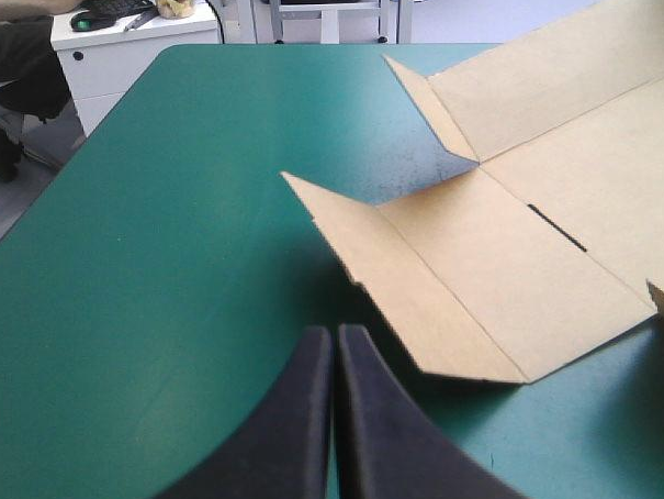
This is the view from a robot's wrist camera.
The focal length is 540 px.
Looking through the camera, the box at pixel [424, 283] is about 0.37 metres away.
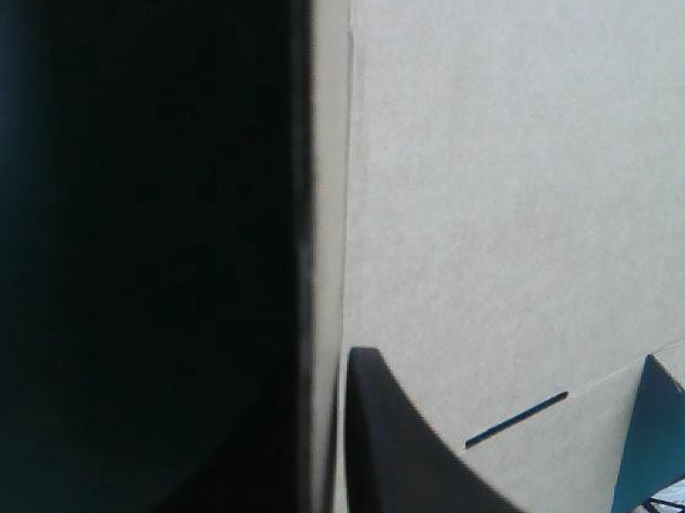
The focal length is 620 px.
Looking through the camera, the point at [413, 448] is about 0.08 metres away.
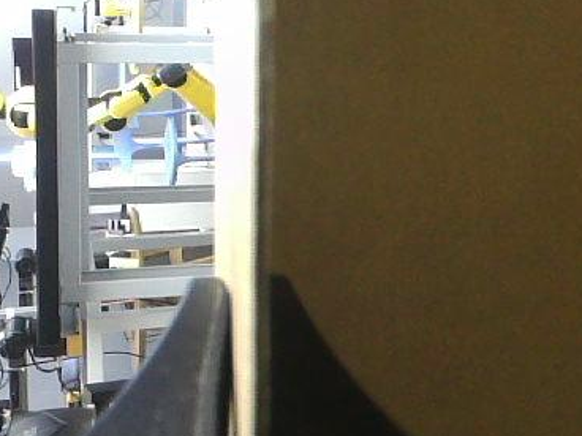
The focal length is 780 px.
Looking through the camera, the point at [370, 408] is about 0.08 metres away.
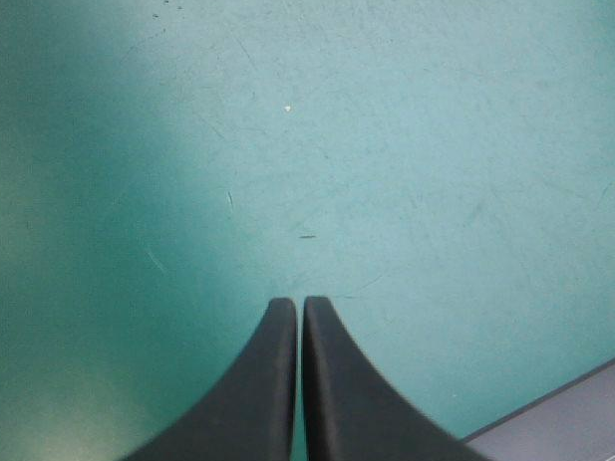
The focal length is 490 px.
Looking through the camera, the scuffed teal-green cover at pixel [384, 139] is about 0.31 metres away.
